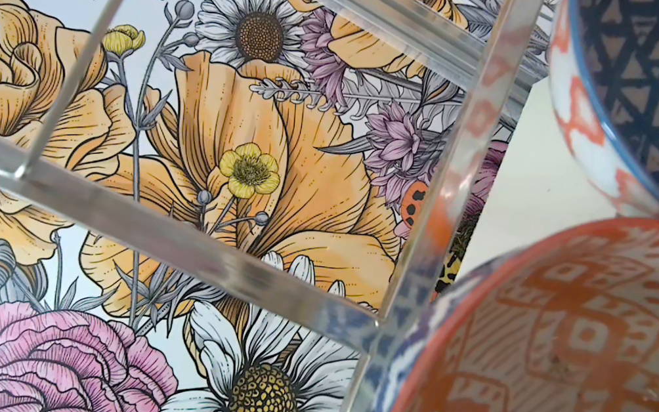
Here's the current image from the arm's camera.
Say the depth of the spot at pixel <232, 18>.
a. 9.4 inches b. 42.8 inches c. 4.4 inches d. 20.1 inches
d
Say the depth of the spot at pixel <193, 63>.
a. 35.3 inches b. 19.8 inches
b
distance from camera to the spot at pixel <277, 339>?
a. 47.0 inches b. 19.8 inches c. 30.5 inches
b
